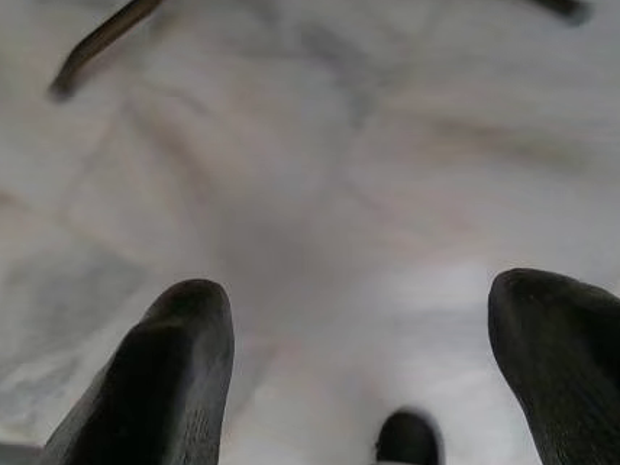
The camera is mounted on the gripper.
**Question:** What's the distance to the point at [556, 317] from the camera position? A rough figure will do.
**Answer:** roughly 8 centimetres

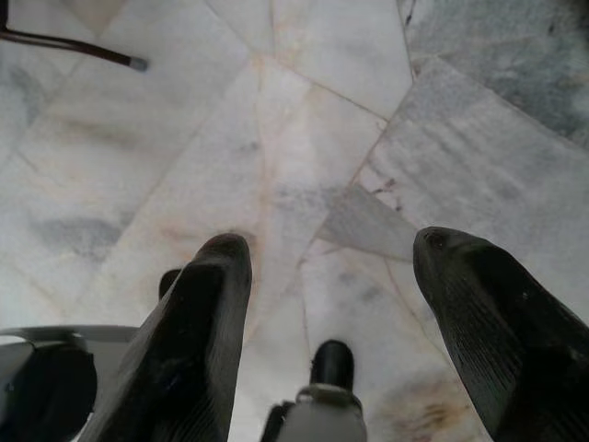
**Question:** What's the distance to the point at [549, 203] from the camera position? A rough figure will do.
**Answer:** roughly 65 centimetres

